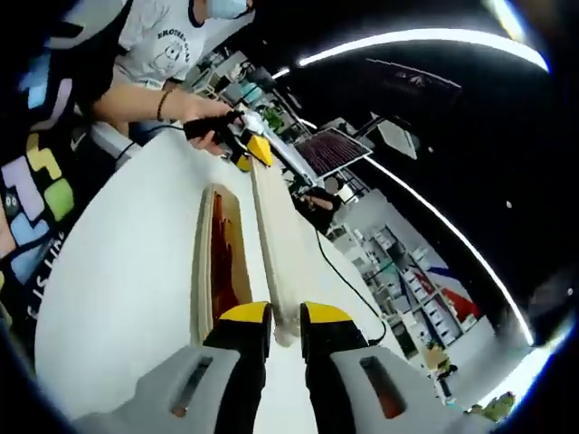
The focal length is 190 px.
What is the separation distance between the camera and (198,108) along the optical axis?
26.6cm

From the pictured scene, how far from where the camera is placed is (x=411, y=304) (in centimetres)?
360.9

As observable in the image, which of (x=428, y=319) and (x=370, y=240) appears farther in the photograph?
(x=370, y=240)

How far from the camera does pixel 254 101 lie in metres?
3.226

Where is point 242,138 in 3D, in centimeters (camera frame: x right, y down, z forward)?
(-6.7, -11.8, 26.3)

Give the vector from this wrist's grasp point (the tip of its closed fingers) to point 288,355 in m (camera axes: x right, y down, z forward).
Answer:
(-0.010, 0.107, 0.054)

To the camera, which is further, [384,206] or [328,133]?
[384,206]

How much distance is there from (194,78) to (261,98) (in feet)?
5.934

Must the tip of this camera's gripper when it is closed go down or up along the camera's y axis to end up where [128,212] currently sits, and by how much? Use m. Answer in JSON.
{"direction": "up", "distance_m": 0.060}

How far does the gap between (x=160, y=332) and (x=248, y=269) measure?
15.7 cm

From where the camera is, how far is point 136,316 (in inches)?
3.48

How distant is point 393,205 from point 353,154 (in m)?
5.554

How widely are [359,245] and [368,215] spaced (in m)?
2.411

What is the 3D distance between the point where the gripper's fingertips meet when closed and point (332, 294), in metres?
0.369

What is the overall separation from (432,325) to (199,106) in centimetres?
524.0

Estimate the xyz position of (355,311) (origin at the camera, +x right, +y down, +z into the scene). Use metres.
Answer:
(0.209, 0.288, 0.509)

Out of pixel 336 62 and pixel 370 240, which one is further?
pixel 370 240

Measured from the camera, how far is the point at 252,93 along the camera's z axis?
3.152 m

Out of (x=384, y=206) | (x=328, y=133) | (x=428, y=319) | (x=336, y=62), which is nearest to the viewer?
(x=328, y=133)

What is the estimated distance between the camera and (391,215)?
514.5 cm

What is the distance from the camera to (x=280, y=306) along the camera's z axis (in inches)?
4.40

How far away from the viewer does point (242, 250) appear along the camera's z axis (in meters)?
0.264

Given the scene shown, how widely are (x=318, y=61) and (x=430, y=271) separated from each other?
18.632ft

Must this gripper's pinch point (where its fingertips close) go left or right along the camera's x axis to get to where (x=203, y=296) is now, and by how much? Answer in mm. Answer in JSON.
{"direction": "left", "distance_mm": 90}

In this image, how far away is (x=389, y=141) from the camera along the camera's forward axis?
3157mm

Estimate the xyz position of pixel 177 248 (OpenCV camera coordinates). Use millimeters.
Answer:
(-110, 31, 168)

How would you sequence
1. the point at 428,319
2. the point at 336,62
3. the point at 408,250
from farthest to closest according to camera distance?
the point at 408,250
the point at 428,319
the point at 336,62
